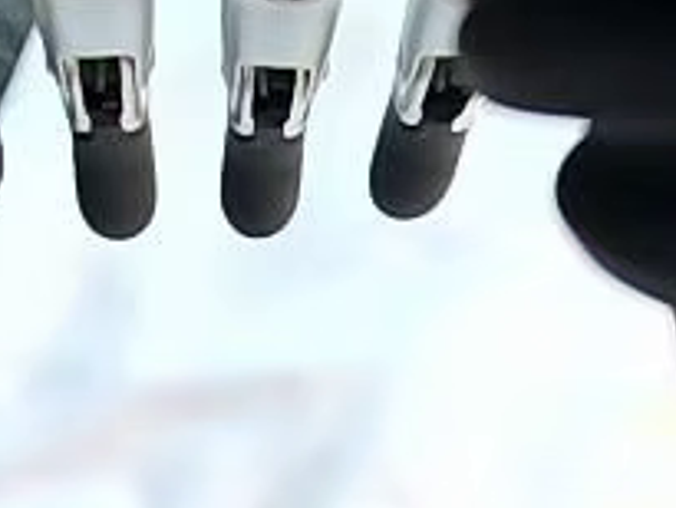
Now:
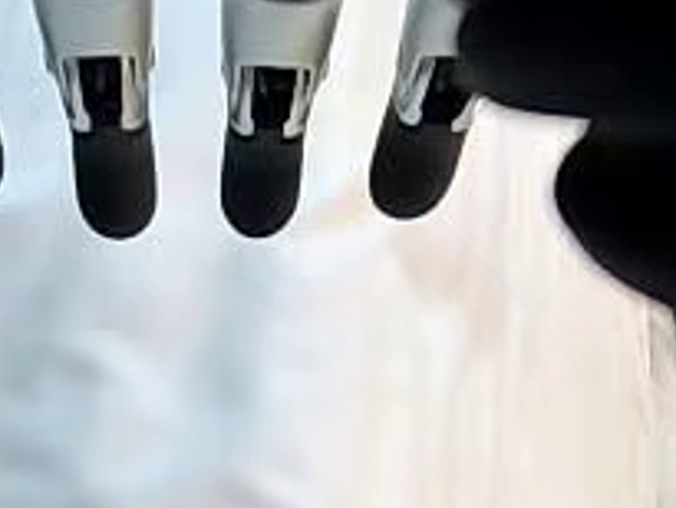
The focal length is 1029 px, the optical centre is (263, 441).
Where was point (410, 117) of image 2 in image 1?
on the gripper
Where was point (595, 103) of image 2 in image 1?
on the gripper
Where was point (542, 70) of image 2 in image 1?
on the gripper
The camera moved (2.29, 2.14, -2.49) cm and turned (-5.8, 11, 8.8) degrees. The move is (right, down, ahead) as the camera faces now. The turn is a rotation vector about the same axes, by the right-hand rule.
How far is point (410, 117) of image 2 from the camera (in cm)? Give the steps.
In image 1: it moves with the camera, so can't triangulate
Depth by eye ≈ 15.1 cm
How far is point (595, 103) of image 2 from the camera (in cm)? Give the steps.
In image 1: it moves with the camera, so can't triangulate
Depth by eye ≈ 6.3 cm
